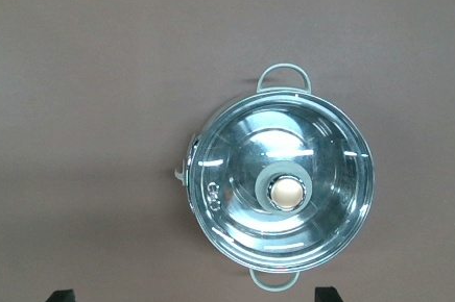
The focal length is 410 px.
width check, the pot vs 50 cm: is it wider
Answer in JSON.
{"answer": false}

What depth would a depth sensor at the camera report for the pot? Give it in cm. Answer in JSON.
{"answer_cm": 48.6}

